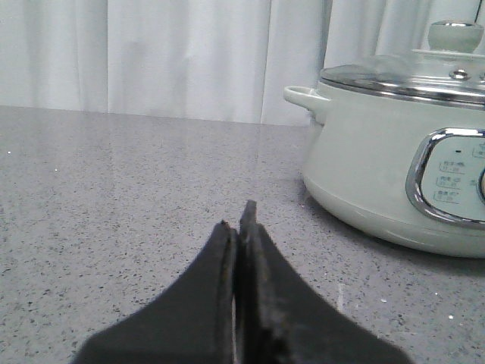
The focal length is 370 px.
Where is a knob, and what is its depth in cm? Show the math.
Position in the image: (452, 36)
Edges: (454, 50), (457, 21)
Size in pixels = √((457 − 454)² + (50 − 21)²) = 29 px
Actual size ≈ 2.5 cm
Distance = focal length × actual size ÷ size in pixels = 370 × 2.5 ÷ 29 = 31.9 cm
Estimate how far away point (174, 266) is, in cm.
28.1
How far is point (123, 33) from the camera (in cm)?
70.5
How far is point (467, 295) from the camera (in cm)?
27.0
